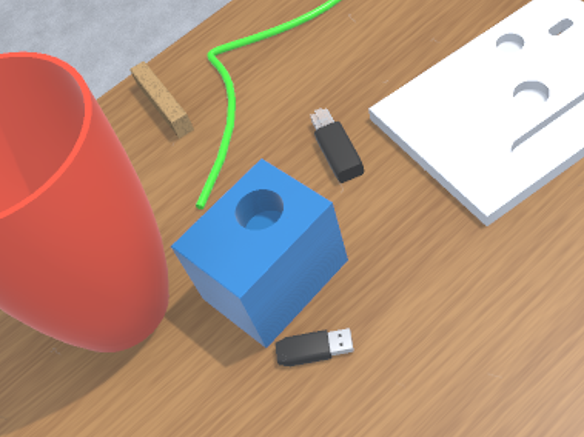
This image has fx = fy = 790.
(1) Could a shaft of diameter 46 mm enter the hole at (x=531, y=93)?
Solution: no
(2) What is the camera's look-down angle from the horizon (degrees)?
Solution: 53°
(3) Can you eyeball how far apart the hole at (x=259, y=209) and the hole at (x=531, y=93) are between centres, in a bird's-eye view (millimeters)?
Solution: 182 mm
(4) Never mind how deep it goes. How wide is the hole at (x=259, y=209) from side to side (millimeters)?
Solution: 26 mm
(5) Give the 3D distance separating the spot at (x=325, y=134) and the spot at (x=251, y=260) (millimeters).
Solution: 127 mm
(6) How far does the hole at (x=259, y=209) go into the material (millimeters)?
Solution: 19 mm
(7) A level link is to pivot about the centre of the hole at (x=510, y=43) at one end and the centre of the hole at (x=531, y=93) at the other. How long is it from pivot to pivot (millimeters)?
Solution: 45 mm
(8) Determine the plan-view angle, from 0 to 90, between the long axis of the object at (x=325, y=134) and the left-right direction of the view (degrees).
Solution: 70°
